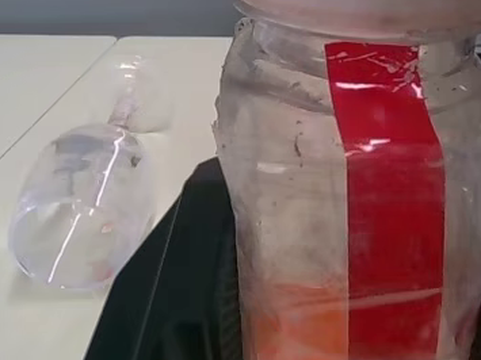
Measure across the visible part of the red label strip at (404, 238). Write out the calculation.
Real size ≈ 1.1 cm
Endpoints: (348, 241), (444, 236)
Apparent size = sqrt((444 - 348)^2 + (241 - 236)^2) = 96 px
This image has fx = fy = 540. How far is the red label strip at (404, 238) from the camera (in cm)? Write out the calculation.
Distance = focal length * real size / apparent size = 540 * 1.1 / 96 = 6.2 cm
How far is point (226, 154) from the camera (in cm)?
6.8
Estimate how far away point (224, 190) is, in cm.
7.5
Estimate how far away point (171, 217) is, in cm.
7.1
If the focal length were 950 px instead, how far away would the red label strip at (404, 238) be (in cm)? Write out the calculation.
Distance = focal length * real size / apparent size = 950 * 1.1 / 96 = 10.9 cm
